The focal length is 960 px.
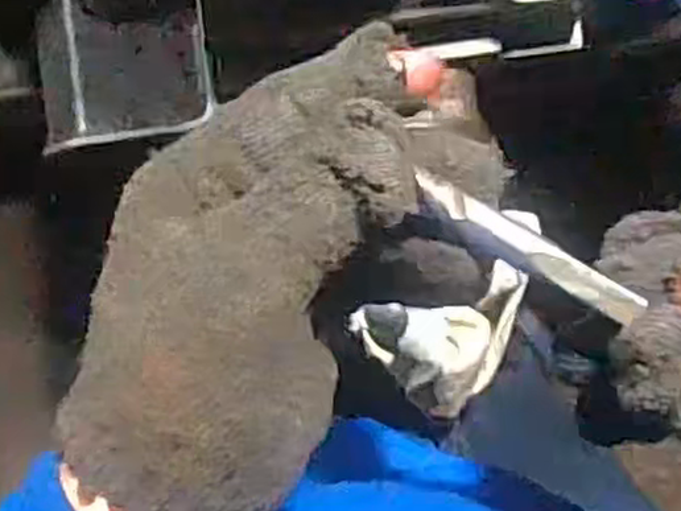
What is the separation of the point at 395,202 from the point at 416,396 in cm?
32.7

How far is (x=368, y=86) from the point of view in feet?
0.910

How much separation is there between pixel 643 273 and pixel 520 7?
29.2cm

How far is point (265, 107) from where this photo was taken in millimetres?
280

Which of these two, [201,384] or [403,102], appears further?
[403,102]

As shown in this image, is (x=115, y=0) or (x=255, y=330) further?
(x=115, y=0)

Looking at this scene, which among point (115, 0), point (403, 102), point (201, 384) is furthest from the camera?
point (115, 0)

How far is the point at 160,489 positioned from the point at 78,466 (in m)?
0.027

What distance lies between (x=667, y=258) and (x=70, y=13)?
1.470 feet

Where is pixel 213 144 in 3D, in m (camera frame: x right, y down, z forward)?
(-0.037, -0.033, 0.280)

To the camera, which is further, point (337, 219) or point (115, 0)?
point (115, 0)

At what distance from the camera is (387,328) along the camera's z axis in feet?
1.754

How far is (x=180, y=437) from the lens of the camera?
0.258 meters

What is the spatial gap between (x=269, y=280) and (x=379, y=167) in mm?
42

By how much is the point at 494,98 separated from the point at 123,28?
0.275 metres

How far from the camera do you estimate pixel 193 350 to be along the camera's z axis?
25.6 centimetres

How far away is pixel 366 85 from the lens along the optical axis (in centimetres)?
27.7

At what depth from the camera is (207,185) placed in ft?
0.915

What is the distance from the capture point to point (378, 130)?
0.860ft

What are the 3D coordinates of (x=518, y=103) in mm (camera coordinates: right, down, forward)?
(131, -112, 705)

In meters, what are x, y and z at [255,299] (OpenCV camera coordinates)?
(-0.023, 0.012, 0.255)

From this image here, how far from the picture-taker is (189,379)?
256mm

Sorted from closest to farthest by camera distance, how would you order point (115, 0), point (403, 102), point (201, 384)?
point (201, 384)
point (403, 102)
point (115, 0)
